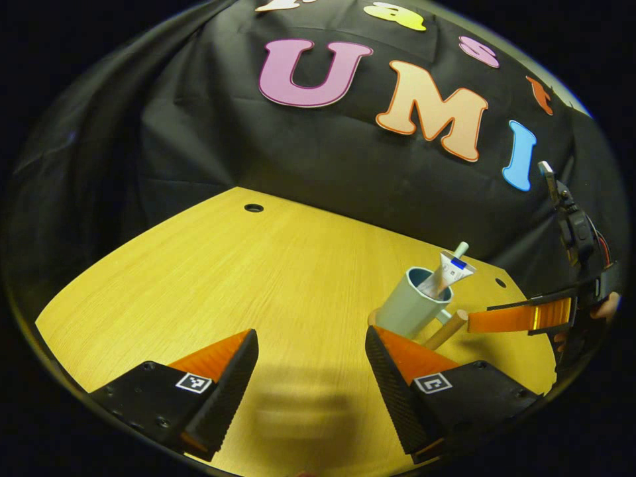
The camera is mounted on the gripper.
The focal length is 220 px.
What's the depth of the tube seen at (451, 270) in this frame?
(A) 175 millimeters
(B) 89 millimeters
(A)
depth from camera for pixel (313, 197)
(A) 1127 millimeters
(B) 3434 millimeters
(C) 646 millimeters
(D) 1967 millimeters
(C)
which one closer to camera, pixel (445, 220) or pixel (444, 269)?
(A) pixel (445, 220)
(B) pixel (444, 269)
(B)
